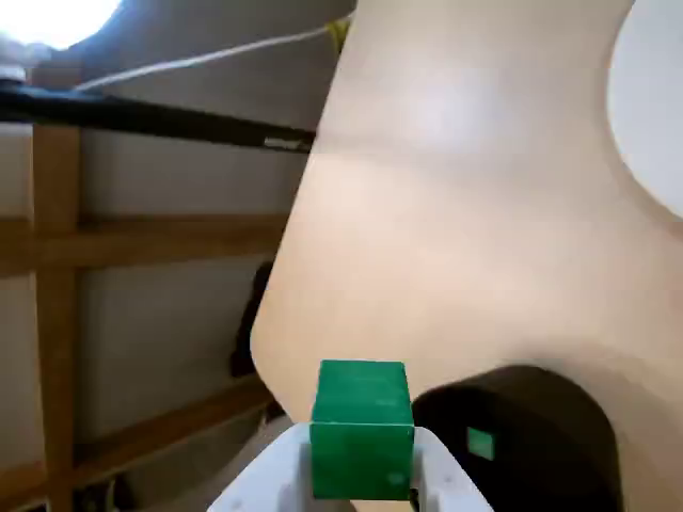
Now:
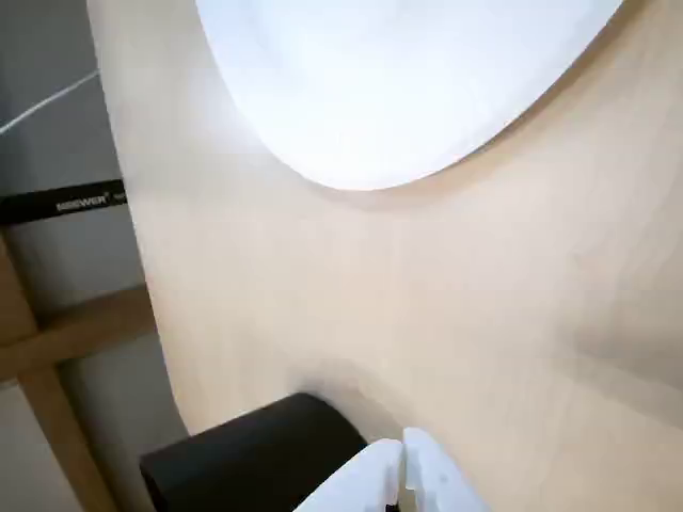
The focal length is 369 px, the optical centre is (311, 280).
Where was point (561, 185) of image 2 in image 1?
out of view
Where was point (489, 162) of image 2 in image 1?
out of view
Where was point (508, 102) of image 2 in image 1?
out of view
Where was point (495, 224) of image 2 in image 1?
out of view
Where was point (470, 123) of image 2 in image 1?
out of view
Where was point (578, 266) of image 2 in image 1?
out of view
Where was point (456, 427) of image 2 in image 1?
out of view
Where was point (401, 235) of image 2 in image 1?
out of view
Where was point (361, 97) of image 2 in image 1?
out of view
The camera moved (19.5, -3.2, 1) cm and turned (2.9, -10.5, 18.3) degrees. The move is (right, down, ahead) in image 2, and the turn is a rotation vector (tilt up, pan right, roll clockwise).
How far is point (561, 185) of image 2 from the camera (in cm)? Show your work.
In image 1: out of view, so can't triangulate
Depth by eye ~ 8.7 cm
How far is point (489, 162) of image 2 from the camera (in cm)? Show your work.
In image 1: out of view, so can't triangulate
Depth by eye ~ 9.7 cm
